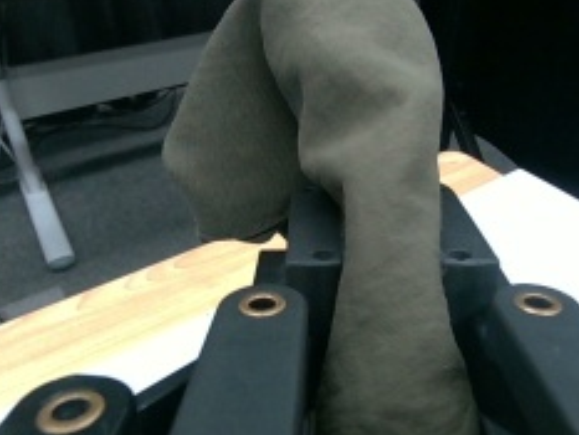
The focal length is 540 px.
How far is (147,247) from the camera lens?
5.141 feet

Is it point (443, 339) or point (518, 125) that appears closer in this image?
point (443, 339)

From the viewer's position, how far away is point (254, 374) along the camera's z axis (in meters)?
0.06

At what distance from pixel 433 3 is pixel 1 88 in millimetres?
1201

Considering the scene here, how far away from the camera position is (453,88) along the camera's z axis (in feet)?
5.23

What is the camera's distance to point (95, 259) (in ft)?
4.98

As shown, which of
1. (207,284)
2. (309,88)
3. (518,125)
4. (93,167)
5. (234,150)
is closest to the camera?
(309,88)

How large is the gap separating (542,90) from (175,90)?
5.161 ft

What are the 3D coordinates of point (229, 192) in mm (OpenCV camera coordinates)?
(-15, -6, 144)

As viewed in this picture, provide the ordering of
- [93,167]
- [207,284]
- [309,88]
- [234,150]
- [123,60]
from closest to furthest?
[309,88] → [234,150] → [207,284] → [123,60] → [93,167]

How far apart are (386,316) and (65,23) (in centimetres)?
205.5

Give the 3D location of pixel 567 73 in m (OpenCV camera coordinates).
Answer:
(0.674, -0.349, 1.267)

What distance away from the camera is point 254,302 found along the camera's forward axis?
0.253 feet

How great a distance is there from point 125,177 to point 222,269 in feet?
4.77

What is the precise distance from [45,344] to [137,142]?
1.72 meters

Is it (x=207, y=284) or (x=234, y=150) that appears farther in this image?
(x=207, y=284)

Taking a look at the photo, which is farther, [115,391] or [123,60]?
[123,60]

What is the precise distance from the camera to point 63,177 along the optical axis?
1858 mm

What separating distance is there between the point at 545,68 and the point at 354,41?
1432 millimetres

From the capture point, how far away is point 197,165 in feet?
0.46

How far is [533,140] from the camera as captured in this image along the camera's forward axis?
55.95 inches

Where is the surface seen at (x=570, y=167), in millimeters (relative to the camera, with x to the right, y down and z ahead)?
(714, -127, 1323)

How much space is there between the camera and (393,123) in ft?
0.30
